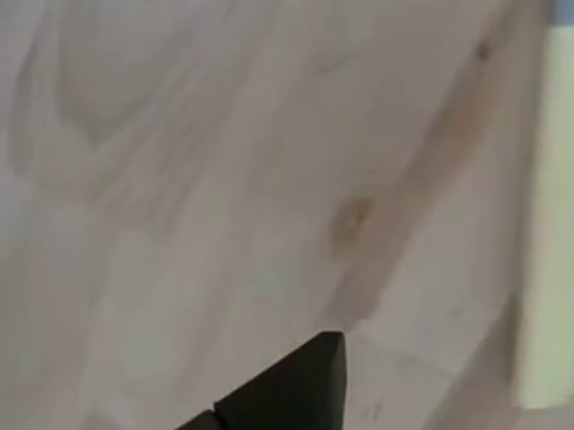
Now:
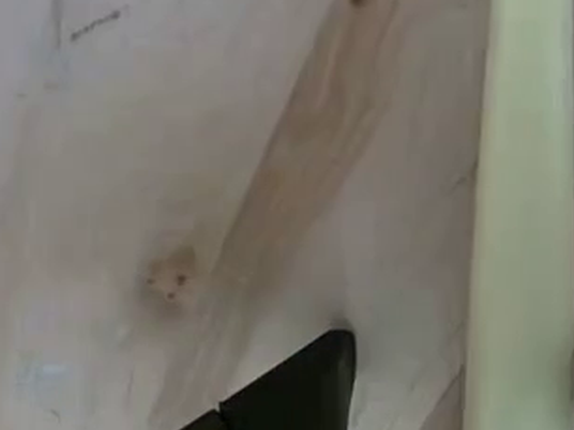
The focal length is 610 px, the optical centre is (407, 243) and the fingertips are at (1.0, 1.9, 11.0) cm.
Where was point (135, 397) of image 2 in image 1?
[318, 295]
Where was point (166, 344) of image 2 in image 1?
[343, 262]
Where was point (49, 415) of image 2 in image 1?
[262, 306]
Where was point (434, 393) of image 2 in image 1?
[500, 304]
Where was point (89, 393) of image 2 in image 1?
[289, 291]
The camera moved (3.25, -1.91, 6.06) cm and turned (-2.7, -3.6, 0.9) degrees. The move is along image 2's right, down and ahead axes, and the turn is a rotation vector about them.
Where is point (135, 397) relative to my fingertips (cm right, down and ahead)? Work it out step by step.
Match in image 1: (318, 295)
Lens distortion: small
With the camera's turn undone = (318, 295) rotated by (2.7, 3.6, -0.9) degrees = (358, 267)
Disparity in x = 358 - 135 = 223 px
Pixels from centre = 358 - 407 = -49 px
Depth = (focal length * move right - pixels from centre * move ahead) / disparity = (610 * 3.25 - (-49) * 6.06) / 223 = (1982.5 - (-296.94)) / 223 = 2279.44 / 223 = 10.2 cm
Right of the camera = (x - centre x) * depth / focal length = (135 - 407) * 10.2 / 610 = -4.5 cm
Down from the camera = (y - centre y) * depth / focal length = (397 - 243) * 10.2 / 610 = 2.6 cm
Offset = (right, down, depth) - fingertips = (-4.5, 2.6, 10.2) - (1.0, 1.9, 11.0) = (-5.5, 0.7, -0.8) cm
Between the fingers? no
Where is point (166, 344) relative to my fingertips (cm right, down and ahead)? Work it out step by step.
Match in image 1: (343, 262)
Lens distortion: small
With the camera's turn undone = (343, 262) rotated by (2.7, 3.6, -0.9) degrees = (382, 234)
Disparity in x = 382 - 166 = 216 px
Pixels from centre = 382 - 407 = -25 px
Depth = (focal length * move right - pixels from centre * move ahead) / disparity = (610 * 3.25 - (-25) * 6.06) / 216 = (1982.5 - (-151.5)) / 216 = 2134 / 216 = 9.9 cm
Right of the camera = (x - centre x) * depth / focal length = (166 - 407) * 9.9 / 610 = -3.9 cm
Down from the camera = (y - centre y) * depth / focal length = (344 - 243) * 9.9 / 610 = 1.6 cm
Offset = (right, down, depth) - fingertips = (-3.9, 1.6, 9.9) - (1.0, 1.9, 11.0) = (-4.9, -0.3, -1.1) cm
Between the fingers? maybe
